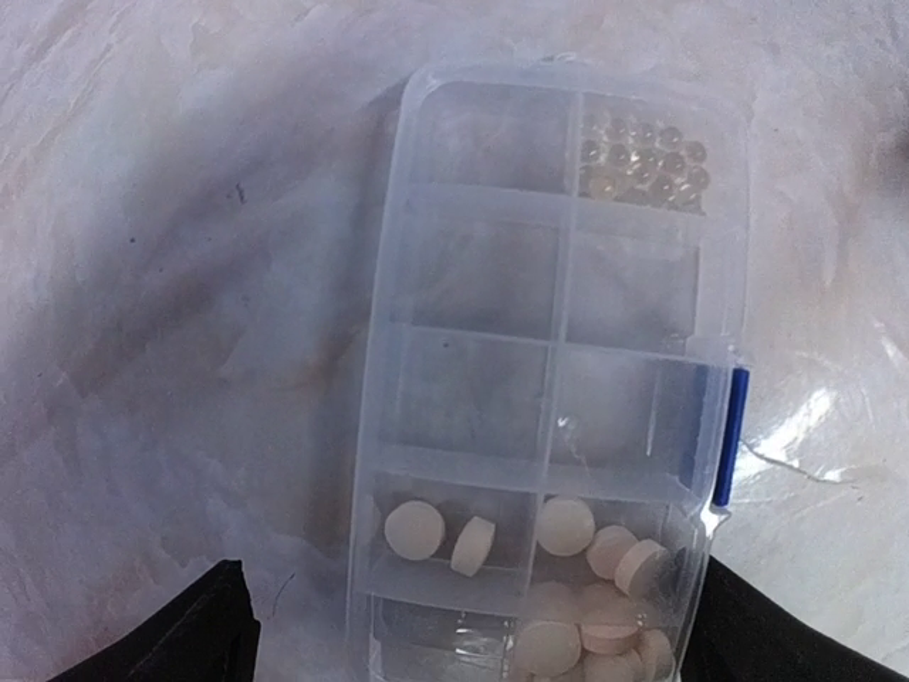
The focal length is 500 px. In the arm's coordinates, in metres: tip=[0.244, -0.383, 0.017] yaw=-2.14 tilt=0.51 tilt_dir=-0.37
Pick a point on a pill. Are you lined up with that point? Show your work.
Pill: at (415, 526)
Going straight down, the gripper lands at: (466, 572)
Offset right in the image ≈ -0.012 m
Offset up in the image ≈ 0.011 m
Image right, in the arm's axes = (cos(yaw), sin(yaw)) = (cos(-2.14), sin(-2.14)) = (-0.539, -0.842)
Image up, in the arm's axes = (-sin(yaw), cos(yaw)) = (0.842, -0.539)
Move = offset right * image right + offset up * image up = -0.012 * (-0.539, -0.842) + 0.011 * (0.842, -0.539) = (0.016, 0.004) m
New position = tip + move = (0.244, -0.383) + (0.016, 0.004) = (0.260, -0.379) m
Distance to move = sqrt(0.016^2 + 0.004^2) = 0.016 m
Lined up (within 0.02 m)? 0.016 < 0.02, so yes
